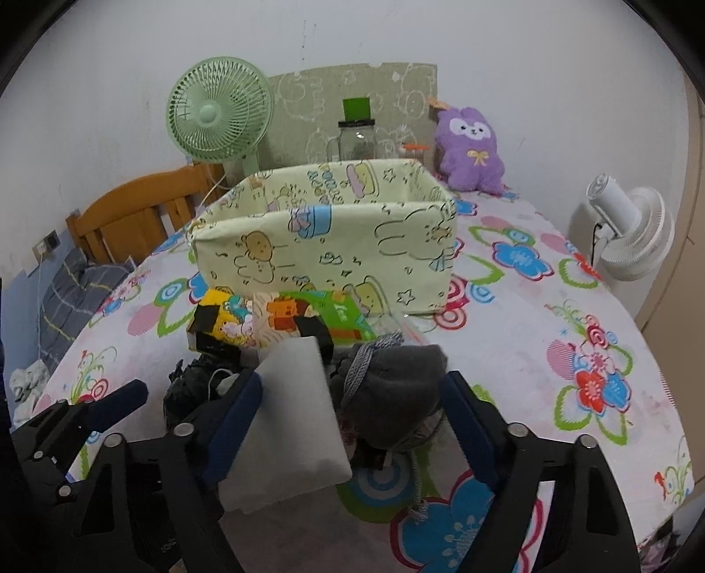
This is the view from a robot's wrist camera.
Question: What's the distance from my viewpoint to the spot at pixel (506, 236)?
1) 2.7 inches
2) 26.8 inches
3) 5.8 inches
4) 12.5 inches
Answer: 4

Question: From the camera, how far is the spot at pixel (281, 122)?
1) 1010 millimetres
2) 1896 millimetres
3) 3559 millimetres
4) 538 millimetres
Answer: 4

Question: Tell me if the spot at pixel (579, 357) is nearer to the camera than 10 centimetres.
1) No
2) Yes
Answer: 1

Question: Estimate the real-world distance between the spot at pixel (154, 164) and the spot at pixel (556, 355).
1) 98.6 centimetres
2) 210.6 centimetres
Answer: 1

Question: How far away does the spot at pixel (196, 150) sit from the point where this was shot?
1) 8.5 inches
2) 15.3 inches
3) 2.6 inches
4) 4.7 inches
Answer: 2

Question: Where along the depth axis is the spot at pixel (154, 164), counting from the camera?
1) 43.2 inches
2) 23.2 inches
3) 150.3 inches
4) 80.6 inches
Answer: 2

